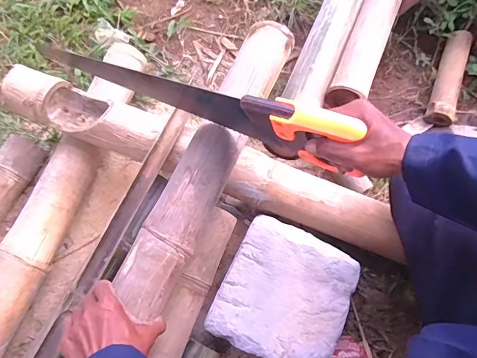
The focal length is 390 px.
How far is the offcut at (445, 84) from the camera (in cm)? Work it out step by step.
Edges: (465, 30), (436, 126)
True size: about 22.0 cm
Apparent size = sqrt((465 - 436)^2 + (126 - 30)^2) = 100 px
Distance from the camera = focal length * true size / apparent size = 390 * 22.0 / 100 = 85.8 cm
